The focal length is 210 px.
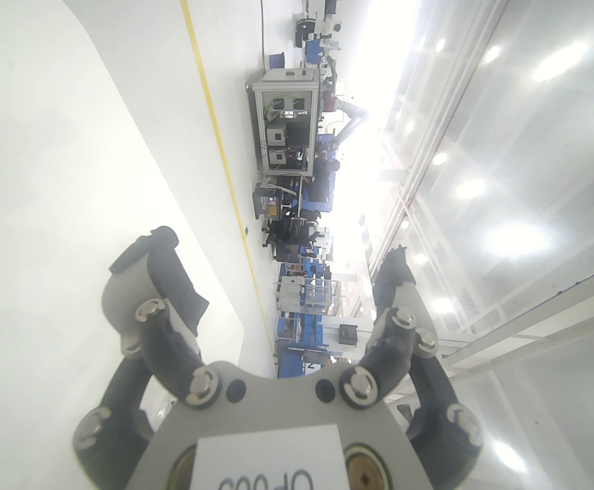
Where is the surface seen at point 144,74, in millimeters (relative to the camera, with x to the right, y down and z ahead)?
(-773, -920, 1129)

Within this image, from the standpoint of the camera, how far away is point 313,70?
115.41 inches

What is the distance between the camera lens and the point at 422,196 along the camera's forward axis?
6.777 m

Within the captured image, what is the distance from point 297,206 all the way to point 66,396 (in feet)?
11.925

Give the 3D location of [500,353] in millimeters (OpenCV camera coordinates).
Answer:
(4885, 2512, 4718)

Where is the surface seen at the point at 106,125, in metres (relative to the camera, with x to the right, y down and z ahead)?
(-0.222, -0.145, 0.255)

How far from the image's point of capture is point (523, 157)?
4.185 metres

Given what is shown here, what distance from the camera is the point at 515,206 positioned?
4.291 metres

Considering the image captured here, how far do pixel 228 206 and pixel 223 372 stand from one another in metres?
2.408

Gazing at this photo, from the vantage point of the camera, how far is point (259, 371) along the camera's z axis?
14.659 ft

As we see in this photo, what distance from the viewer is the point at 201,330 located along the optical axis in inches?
20.77

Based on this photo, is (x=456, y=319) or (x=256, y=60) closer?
(x=256, y=60)

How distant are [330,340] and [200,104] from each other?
6.233 metres

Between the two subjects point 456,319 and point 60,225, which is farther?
point 456,319

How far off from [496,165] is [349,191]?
11.072ft

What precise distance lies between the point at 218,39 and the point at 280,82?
925 millimetres

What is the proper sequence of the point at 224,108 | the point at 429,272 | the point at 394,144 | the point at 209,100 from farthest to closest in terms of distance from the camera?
the point at 394,144, the point at 429,272, the point at 224,108, the point at 209,100

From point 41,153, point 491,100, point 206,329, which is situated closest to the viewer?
point 41,153

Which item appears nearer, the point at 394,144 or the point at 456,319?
the point at 456,319

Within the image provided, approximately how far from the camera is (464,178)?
213.41 inches

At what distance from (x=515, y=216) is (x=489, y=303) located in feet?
6.537

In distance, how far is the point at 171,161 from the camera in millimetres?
1390

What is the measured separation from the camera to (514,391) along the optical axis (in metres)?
4.159
